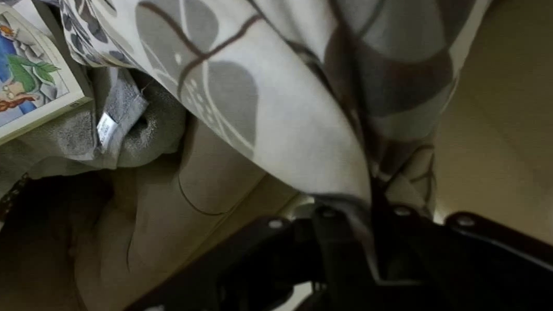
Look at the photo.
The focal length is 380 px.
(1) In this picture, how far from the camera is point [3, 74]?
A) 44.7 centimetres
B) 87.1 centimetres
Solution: A
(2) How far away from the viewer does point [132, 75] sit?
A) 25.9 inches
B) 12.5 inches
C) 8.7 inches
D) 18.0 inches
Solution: D
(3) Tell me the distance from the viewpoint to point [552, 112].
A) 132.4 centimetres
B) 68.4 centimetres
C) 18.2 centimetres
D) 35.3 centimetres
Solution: D
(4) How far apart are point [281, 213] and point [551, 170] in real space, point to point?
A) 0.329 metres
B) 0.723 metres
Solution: A
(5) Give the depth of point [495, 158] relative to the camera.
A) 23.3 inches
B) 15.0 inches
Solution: B
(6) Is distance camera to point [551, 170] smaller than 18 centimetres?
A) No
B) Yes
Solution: A
